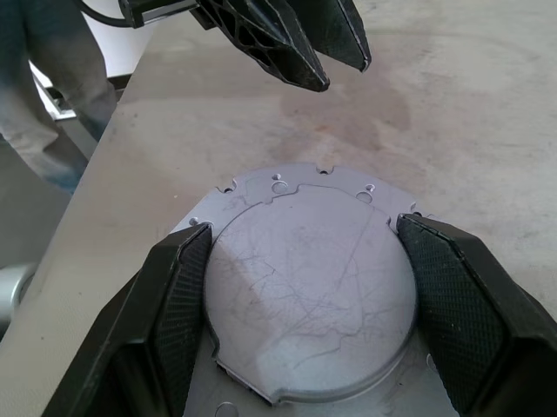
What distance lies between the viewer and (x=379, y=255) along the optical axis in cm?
9.5

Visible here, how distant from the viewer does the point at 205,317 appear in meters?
0.09

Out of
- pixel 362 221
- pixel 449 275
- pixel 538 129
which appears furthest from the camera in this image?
pixel 538 129

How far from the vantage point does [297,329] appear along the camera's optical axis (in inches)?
3.23

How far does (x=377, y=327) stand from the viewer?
3.24 inches

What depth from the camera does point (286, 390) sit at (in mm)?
74

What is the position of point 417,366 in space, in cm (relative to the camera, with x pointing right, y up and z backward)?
(3.4, -3.7, -8.0)

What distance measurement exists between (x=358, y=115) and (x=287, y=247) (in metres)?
0.14

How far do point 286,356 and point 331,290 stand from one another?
20 millimetres

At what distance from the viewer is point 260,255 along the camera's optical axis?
9.6cm

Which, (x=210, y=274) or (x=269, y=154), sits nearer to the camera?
(x=210, y=274)

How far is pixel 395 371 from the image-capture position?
3.11 inches

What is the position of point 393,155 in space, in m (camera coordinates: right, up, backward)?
(0.064, 0.028, -0.183)

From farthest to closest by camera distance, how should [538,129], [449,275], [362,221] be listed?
[538,129]
[362,221]
[449,275]

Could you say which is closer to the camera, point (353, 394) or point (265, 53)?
point (353, 394)

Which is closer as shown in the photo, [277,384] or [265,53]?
[277,384]

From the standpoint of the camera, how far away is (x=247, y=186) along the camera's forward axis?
0.11 m

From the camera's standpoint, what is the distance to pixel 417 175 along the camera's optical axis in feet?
0.56

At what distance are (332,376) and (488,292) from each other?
0.04m

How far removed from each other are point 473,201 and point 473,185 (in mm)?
11

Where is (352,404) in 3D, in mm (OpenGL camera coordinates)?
(17, -44, -75)

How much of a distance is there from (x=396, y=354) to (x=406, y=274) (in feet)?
0.07

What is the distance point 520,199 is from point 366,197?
0.10 metres
